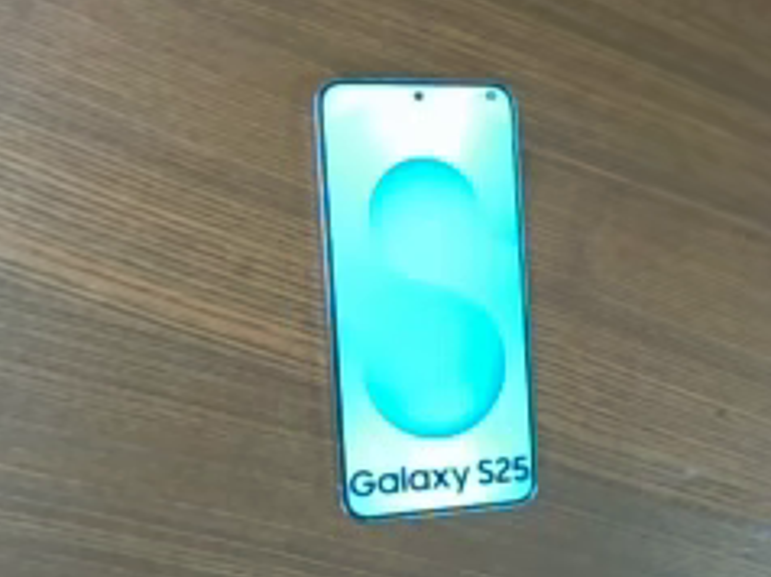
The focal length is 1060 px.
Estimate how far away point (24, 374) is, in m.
0.322
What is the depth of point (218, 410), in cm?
34.1
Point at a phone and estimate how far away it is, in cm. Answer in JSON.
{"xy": [416, 134], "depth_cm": 35.2}
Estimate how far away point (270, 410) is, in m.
0.346
